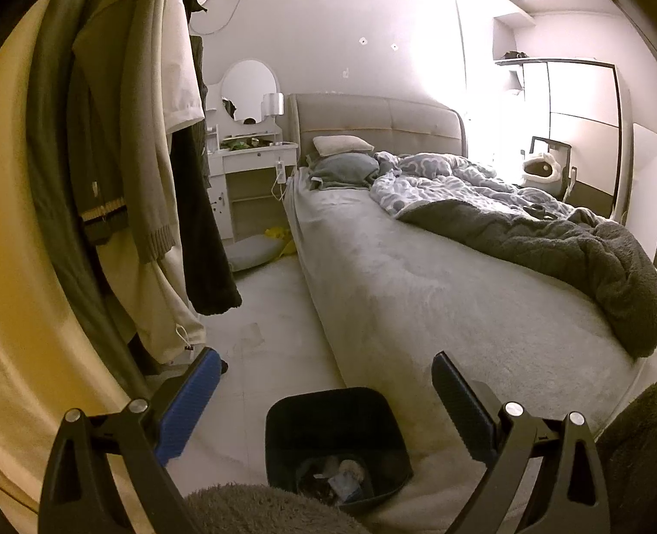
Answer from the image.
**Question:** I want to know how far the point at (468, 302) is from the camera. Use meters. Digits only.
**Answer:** 0.413

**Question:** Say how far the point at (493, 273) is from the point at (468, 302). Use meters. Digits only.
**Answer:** 0.152

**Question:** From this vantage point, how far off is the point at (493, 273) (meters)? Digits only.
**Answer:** 0.497

